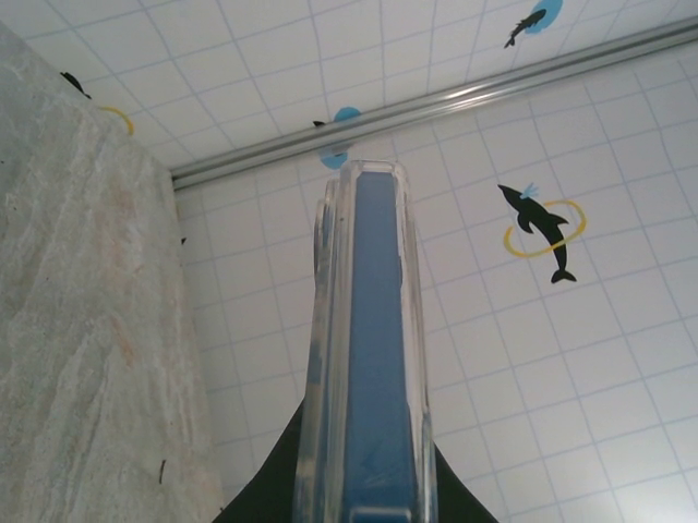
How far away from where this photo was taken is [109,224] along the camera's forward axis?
1.566ft

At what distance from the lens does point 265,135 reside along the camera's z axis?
713mm

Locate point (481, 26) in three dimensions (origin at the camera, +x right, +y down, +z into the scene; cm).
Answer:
(18.8, -33.4, 59.7)

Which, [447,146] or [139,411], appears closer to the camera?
[139,411]

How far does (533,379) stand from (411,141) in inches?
16.97

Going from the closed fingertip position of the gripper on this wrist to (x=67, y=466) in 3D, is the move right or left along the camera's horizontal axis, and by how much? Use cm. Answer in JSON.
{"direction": "left", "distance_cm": 21.9}

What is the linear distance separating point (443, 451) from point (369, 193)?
0.631 meters

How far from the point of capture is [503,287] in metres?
0.668

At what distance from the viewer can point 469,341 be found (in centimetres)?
65.5

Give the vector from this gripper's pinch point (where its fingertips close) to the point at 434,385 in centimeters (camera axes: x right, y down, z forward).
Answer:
(13.0, 15.1, 55.0)

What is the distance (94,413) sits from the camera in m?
0.373

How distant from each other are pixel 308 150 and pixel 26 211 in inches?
17.68

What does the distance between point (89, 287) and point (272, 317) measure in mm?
313

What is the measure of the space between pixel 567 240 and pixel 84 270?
2.165 feet

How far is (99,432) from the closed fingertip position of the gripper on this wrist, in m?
0.372

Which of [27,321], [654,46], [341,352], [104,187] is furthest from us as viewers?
[654,46]

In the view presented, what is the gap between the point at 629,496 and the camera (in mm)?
588

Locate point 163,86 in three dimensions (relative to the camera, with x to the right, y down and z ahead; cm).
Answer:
(-24.0, -23.0, 55.1)

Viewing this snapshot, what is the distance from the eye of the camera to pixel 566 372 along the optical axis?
2.072 ft

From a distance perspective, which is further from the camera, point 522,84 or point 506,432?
point 522,84

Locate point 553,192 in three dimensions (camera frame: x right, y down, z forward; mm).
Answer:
(335, -116, 692)

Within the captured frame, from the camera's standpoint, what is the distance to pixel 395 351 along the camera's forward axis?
0.209 feet

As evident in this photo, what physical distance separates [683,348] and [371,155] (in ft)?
1.845

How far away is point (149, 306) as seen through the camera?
0.514m

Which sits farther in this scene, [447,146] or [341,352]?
[447,146]

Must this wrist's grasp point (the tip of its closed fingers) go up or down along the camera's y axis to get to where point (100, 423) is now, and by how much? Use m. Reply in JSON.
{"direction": "down", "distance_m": 0.109}

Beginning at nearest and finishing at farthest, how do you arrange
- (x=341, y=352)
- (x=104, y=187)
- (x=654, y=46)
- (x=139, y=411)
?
(x=341, y=352) → (x=139, y=411) → (x=104, y=187) → (x=654, y=46)
